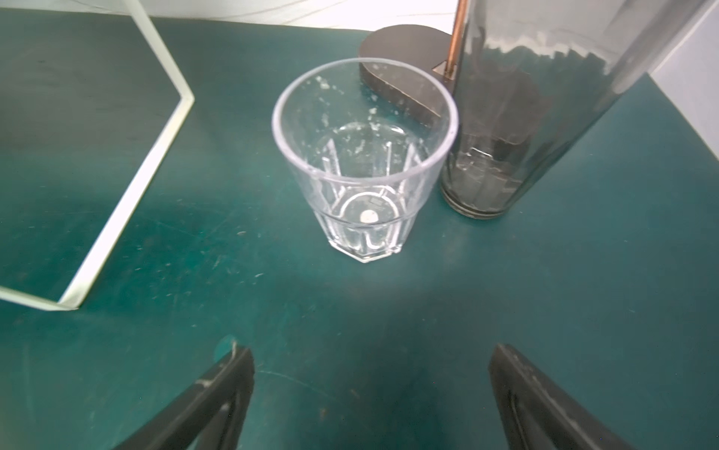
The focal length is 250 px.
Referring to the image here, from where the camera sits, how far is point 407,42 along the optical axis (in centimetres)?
28.8

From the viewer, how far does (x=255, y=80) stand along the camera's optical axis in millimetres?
290

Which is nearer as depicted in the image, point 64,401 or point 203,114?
point 64,401

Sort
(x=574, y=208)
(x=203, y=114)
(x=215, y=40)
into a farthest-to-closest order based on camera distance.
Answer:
(x=215, y=40)
(x=203, y=114)
(x=574, y=208)

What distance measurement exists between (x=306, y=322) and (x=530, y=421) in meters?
0.117

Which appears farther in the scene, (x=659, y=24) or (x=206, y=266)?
(x=206, y=266)

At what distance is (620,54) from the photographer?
3.72 inches

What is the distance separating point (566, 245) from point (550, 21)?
0.147m

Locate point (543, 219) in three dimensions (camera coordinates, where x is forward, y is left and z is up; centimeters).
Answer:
(19.7, -14.0, 0.1)

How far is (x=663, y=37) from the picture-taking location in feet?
0.286

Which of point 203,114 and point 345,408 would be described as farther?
point 203,114

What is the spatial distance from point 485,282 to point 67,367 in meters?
0.253

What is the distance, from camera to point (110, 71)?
0.978ft

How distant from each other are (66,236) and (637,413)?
1.232 feet

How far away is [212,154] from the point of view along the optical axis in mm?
228

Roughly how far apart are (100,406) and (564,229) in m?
0.310

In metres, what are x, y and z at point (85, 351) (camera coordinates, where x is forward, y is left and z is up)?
(0.146, 0.162, -0.071)

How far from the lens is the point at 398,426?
0.129 m

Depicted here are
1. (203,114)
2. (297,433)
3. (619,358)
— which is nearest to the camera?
(297,433)

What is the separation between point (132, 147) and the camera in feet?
0.761

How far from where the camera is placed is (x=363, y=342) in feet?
0.492

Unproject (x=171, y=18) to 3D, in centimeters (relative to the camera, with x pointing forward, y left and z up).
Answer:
(37.4, 28.7, 28.0)

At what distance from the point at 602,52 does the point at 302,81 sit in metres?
0.125
